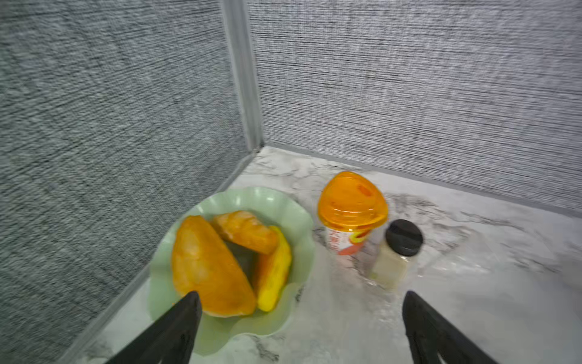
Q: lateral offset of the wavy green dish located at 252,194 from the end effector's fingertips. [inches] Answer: Looks like 3.1 in left.
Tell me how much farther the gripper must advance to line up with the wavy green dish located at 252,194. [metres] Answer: 0.252 m along the approach axis.
